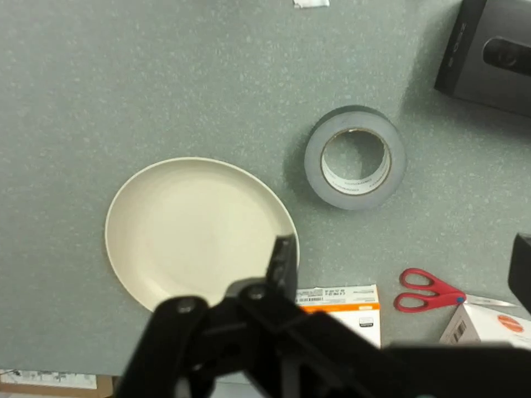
If this image were projected onto a thin screen and watched from in front of the screen, would the masking tape appear to the left or right of the scissors?
left
To switch this shot from landscape to portrait, suppose you rotate it a quarter turn to the right, clockwise. Would the scissors then sit above or below the masking tape?
below
If this photo were flipped upside down, would the masking tape appear above the scissors?
no
With a dark bar growing down from the image's top, would the masking tape stay uncovered longer than the scissors?
no
